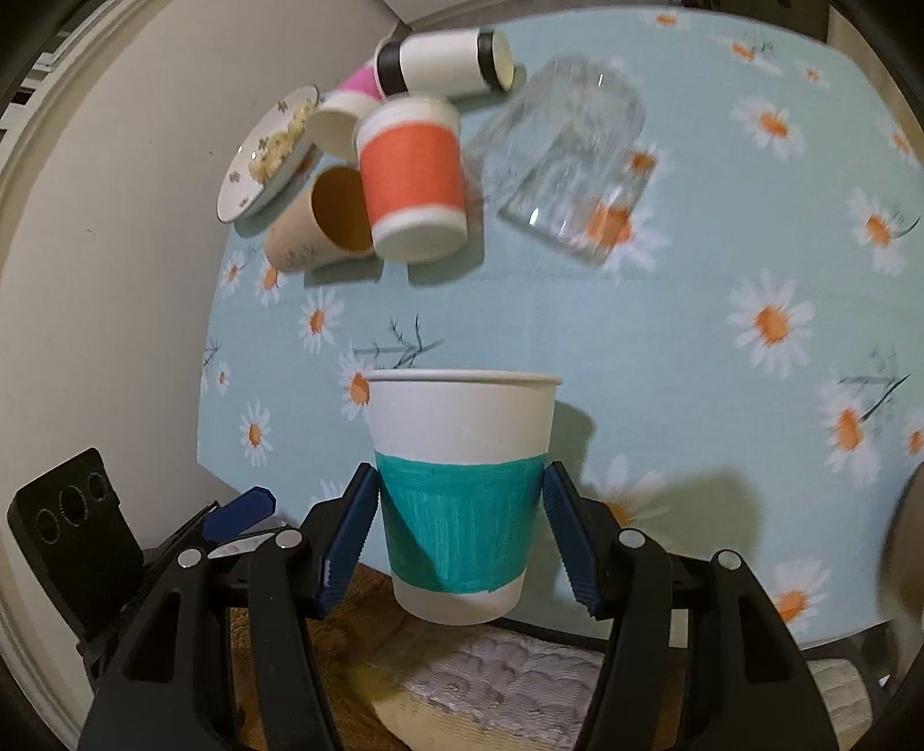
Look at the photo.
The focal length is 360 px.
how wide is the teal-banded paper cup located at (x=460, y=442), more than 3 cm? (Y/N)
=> Y.
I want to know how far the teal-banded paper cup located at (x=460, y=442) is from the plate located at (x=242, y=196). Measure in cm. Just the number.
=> 48.2
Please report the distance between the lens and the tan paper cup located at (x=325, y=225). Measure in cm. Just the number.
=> 19.9
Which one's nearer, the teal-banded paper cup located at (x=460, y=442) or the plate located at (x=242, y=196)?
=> teal-banded paper cup
